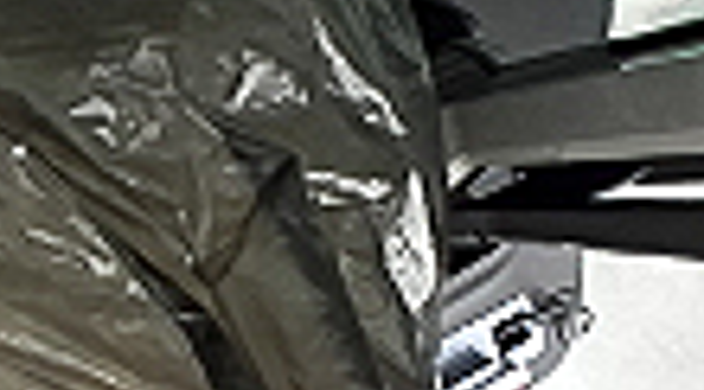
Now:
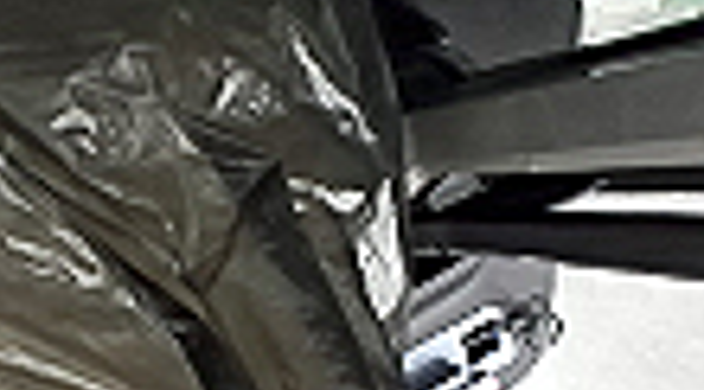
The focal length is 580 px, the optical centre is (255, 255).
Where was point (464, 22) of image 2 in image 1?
[497, 15]
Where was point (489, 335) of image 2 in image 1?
[516, 328]
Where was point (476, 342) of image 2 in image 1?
[505, 333]
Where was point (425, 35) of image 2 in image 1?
[458, 28]
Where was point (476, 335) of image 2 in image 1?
[505, 325]
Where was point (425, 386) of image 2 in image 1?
[452, 379]
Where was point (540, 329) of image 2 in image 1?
[571, 320]
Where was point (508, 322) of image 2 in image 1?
[538, 314]
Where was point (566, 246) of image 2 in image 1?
[607, 233]
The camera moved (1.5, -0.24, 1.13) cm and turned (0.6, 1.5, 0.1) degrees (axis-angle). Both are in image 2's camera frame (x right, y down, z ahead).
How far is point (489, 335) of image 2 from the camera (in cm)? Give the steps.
Match in image 1: (516, 328)
Lens distortion: small
With the camera's turn undone = (516, 328) rotated by (-0.6, -1.5, -0.1) degrees = (498, 333)
Disparity in x = 498 - 489 = 9 px, too small to triangulate
Depth by eye ≈ 51.8 cm
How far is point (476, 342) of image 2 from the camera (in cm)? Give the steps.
Match in image 1: (505, 333)
Lens distortion: small
With the camera's turn undone = (505, 333) rotated by (-0.6, -1.5, -0.1) degrees = (488, 338)
Disparity in x = 488 - 476 = 12 px
Pixels from centre = 488 - 255 = 233 px
Depth = (focal length * move right - pixels from centre * move ahead) / disparity = (580 * 1.5 - 233 * 1.13) / 12 = (870 - 263.29) / 12 = 606.71 / 12 = 50.6 cm
